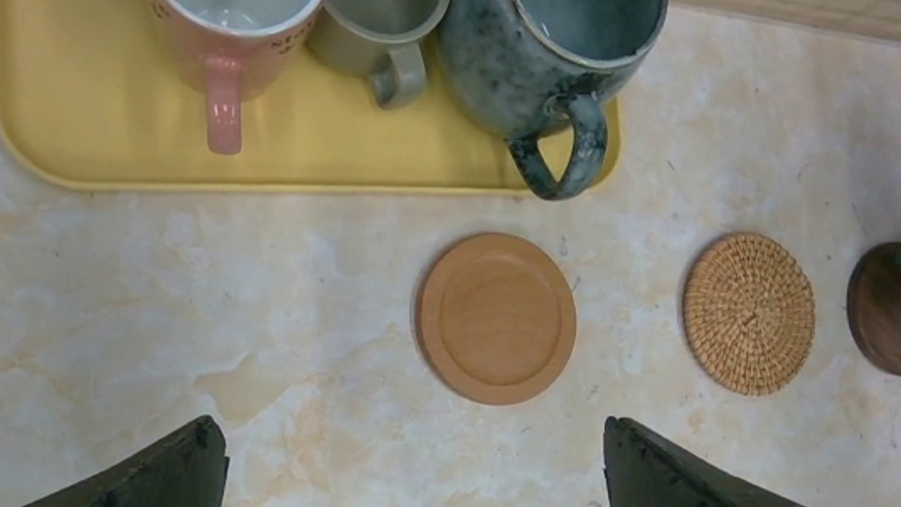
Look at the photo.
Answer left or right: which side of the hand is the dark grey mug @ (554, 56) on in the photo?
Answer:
right
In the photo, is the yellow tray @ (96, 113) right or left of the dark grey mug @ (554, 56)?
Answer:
left
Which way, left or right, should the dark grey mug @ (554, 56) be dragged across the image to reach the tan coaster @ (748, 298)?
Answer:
right
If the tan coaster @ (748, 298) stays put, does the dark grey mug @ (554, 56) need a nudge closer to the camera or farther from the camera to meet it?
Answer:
farther
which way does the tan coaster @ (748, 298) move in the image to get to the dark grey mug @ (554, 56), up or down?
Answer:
up
